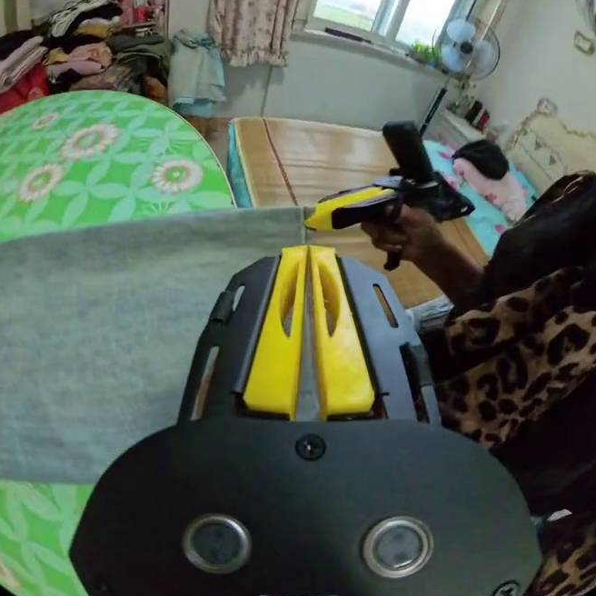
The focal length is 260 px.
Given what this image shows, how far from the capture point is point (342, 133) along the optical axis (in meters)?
1.091

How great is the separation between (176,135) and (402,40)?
2568mm

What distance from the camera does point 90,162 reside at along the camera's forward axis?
0.292m

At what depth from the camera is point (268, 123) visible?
0.974m

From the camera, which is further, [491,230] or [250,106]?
[250,106]

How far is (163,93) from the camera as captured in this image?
1.094 m

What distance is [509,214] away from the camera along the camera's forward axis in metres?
1.075

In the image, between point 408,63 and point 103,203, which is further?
point 408,63

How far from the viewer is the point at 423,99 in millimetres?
1801

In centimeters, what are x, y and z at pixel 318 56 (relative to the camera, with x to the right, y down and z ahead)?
(15.9, -181.1, 136.8)

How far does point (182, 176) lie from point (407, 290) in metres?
0.643

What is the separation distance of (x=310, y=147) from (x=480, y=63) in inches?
66.74

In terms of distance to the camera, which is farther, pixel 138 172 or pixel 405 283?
pixel 405 283

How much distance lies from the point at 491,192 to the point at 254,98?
5.997 ft

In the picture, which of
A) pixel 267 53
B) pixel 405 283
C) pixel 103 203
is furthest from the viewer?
pixel 267 53

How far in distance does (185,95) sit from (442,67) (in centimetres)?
226.2

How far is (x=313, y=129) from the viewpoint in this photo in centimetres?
103.9

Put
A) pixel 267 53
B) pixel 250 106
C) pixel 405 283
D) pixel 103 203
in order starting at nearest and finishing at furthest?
pixel 103 203, pixel 405 283, pixel 267 53, pixel 250 106

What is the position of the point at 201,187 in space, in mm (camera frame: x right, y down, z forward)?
(-130, -142, 302)

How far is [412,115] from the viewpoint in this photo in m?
1.964

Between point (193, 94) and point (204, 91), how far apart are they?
3.41 inches

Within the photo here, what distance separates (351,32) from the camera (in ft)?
4.259

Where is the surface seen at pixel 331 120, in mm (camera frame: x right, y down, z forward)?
(307, -1592, 1932)
